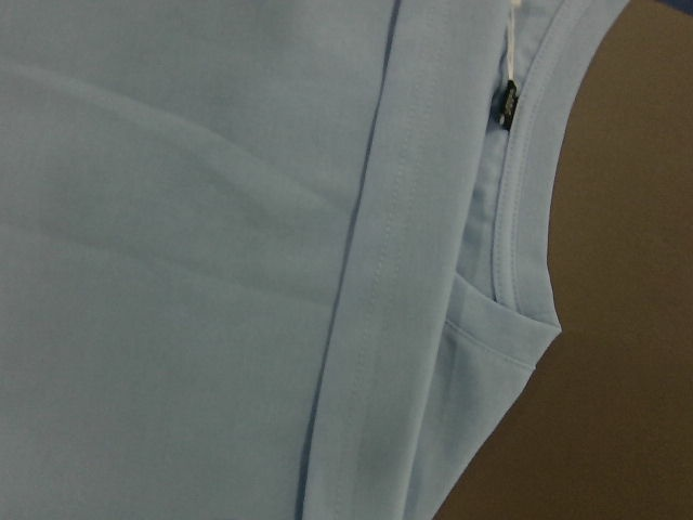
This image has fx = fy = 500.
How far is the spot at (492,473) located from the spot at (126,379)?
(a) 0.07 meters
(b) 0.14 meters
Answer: (b)
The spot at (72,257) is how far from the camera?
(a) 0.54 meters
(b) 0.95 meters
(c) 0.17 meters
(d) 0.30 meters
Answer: (c)
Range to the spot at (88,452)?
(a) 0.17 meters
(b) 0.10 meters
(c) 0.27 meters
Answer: (a)
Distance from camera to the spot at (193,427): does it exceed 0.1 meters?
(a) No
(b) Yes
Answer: (b)
